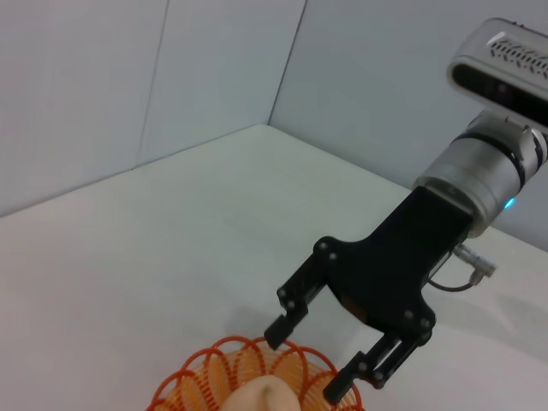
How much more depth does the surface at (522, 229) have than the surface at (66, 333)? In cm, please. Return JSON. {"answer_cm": 49.3}
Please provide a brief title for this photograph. Robotic Gripper Above a White Table
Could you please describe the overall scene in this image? A robotic arm with a black two-fingered gripper extends from the upper right over a white surface. At the bottom edge, a woven orange basket with a looped rim holds a pale, rounded object. Plain, light-coloured panels form the background.
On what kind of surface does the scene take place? The scene takes place on a plain white tabletop.
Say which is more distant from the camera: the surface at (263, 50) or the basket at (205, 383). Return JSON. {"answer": "surface at (263, 50)"}
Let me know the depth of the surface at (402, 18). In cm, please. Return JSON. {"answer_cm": 89.1}
